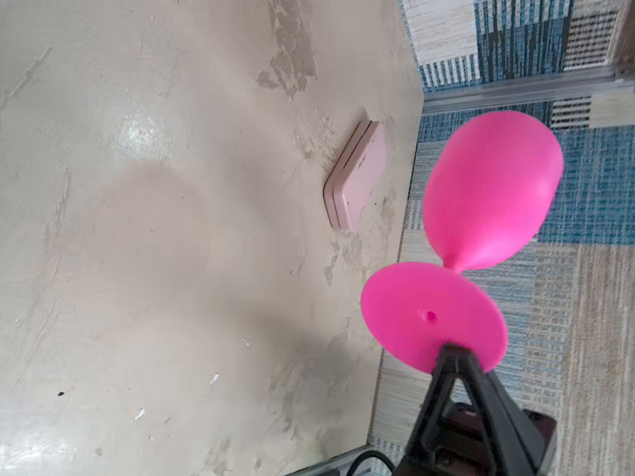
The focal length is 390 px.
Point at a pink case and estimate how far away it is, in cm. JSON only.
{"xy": [361, 164], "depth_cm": 50.2}
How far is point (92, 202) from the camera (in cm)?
23.2
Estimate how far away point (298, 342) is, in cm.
47.0
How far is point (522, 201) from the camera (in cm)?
24.5
